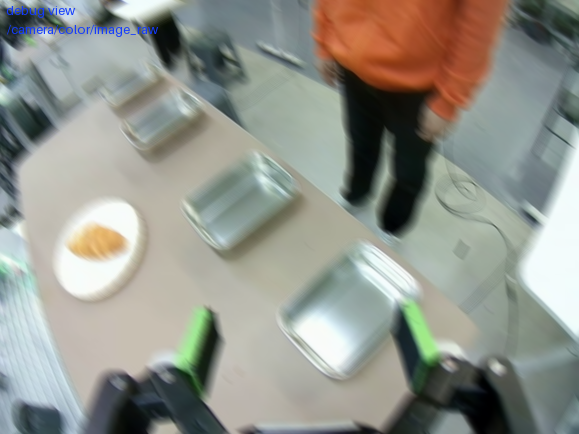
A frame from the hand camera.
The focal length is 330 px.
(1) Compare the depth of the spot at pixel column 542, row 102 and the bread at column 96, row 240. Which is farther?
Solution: The spot at pixel column 542, row 102.
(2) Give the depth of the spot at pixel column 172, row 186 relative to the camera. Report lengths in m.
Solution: 0.648 meters.
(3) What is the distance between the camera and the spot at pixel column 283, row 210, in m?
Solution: 0.558 meters.
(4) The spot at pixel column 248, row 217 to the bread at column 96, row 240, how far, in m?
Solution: 0.302 meters.
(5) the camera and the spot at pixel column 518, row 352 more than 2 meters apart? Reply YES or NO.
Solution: NO.
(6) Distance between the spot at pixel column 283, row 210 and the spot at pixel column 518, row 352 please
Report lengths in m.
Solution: 1.289 meters.
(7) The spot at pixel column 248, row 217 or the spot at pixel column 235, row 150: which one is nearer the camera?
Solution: The spot at pixel column 248, row 217.
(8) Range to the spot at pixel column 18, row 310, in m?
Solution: 0.704 meters.
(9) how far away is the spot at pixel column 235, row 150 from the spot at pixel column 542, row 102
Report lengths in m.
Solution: 2.505 meters.
